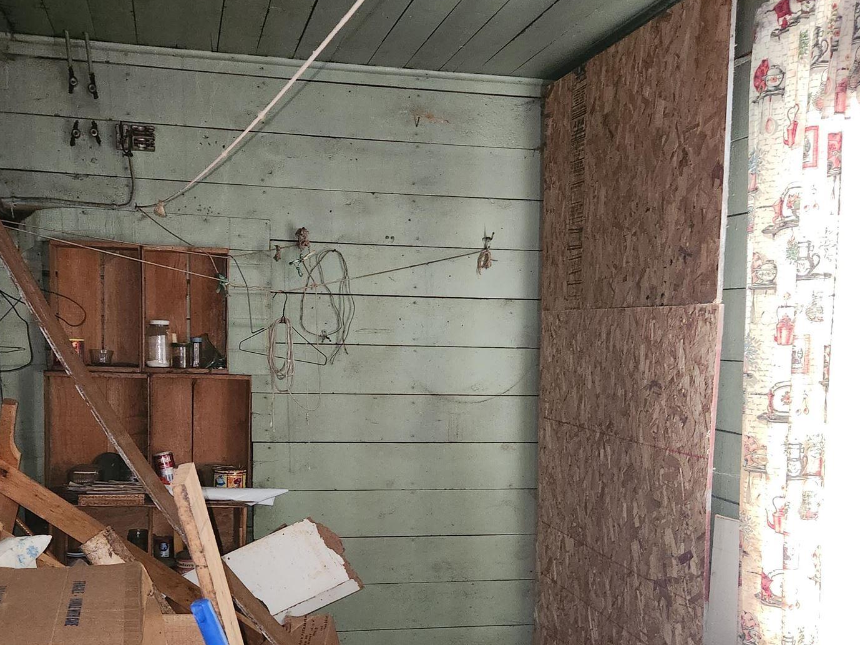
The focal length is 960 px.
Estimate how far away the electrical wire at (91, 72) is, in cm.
318.9
